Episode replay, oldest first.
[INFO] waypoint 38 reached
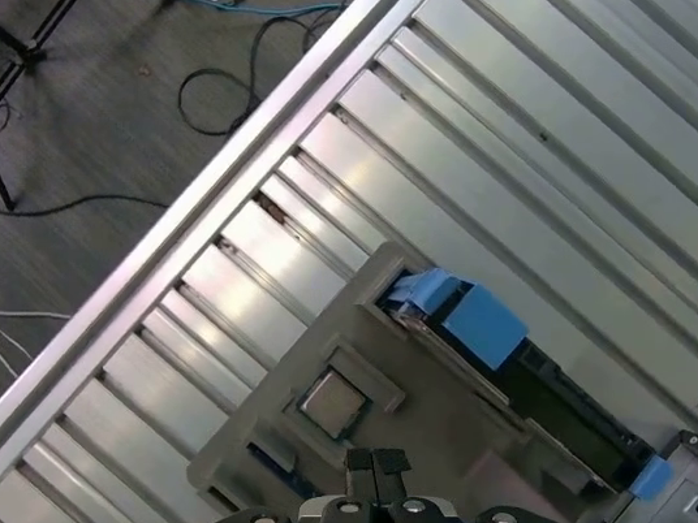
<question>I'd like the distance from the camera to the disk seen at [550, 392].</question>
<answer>7.6 in</answer>
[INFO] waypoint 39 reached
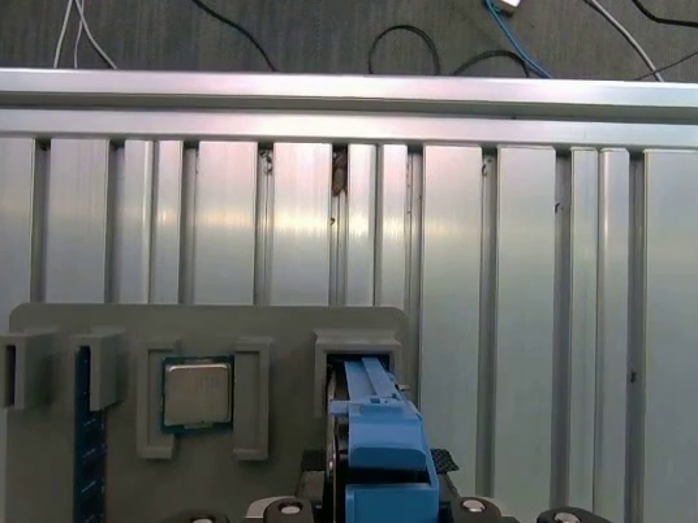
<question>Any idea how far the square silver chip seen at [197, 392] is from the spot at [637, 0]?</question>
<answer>52.0 in</answer>
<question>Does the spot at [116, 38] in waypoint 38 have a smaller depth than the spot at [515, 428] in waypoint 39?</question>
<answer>no</answer>
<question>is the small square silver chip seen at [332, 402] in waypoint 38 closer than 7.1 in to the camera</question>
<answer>no</answer>
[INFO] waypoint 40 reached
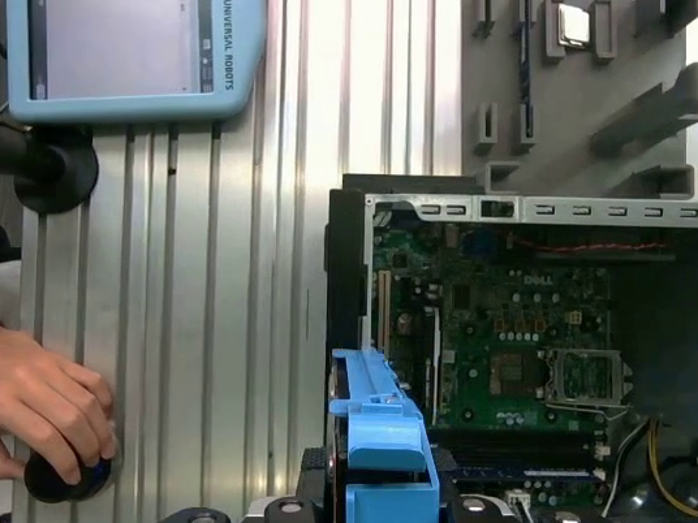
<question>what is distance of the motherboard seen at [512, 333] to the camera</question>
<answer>17.9 in</answer>
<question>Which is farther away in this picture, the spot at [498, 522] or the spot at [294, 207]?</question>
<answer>the spot at [294, 207]</answer>
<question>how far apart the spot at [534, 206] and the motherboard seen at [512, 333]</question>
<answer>7.0 in</answer>
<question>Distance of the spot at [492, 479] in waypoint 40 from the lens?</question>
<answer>17.0 in</answer>
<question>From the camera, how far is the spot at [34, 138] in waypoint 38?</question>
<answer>46.4 in</answer>
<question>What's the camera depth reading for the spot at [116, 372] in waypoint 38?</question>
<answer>13.4 in</answer>
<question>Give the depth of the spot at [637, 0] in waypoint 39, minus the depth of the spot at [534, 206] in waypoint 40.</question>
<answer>33.5 in</answer>
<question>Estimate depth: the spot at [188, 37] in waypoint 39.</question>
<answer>44.5 in</answer>
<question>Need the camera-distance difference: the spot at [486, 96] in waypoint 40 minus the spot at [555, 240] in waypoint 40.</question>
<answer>6.3 in</answer>
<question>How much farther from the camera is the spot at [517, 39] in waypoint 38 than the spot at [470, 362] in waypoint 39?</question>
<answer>3.6 in</answer>
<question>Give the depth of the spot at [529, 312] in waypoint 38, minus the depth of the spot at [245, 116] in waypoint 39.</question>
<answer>2.9 in</answer>
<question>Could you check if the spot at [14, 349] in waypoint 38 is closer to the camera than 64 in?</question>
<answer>yes</answer>
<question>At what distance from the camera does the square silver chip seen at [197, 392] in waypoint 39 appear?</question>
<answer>9.9 in</answer>
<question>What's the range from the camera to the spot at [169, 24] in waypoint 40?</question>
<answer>18.0 in</answer>
